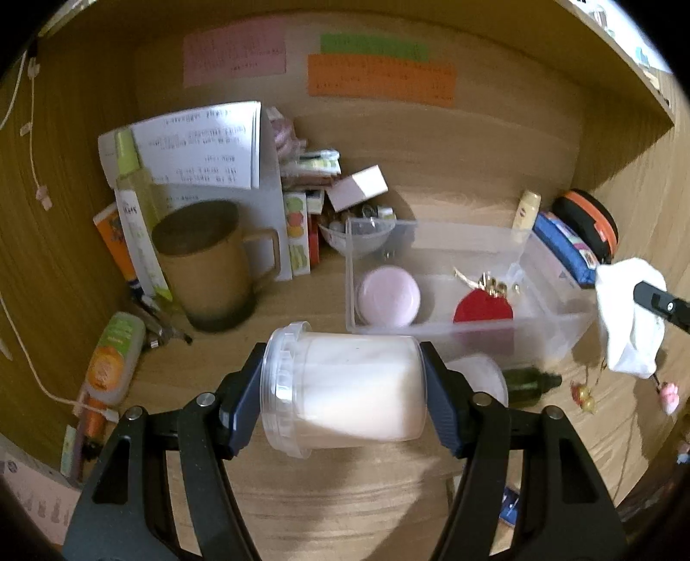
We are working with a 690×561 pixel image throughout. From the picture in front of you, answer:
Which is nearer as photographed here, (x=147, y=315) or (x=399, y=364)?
(x=399, y=364)

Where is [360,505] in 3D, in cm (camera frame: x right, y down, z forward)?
(1.2, 16.1, 13.6)

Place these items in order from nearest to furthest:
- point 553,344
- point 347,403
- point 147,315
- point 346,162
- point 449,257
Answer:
point 347,403
point 553,344
point 147,315
point 449,257
point 346,162

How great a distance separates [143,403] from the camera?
178 mm

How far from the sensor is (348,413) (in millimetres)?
87

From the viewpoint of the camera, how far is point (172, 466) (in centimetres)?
14.0

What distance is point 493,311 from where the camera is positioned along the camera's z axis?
0.250m

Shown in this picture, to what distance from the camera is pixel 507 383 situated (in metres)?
0.174

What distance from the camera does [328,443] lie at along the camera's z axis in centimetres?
9.1

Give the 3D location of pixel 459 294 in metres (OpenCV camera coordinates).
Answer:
(0.144, 0.019, 0.309)

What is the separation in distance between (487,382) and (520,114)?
0.416m

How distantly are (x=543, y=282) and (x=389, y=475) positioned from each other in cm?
28.1

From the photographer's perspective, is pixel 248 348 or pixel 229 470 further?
pixel 248 348

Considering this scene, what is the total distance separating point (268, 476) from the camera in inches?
5.96

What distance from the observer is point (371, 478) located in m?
0.154

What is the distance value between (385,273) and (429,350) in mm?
146
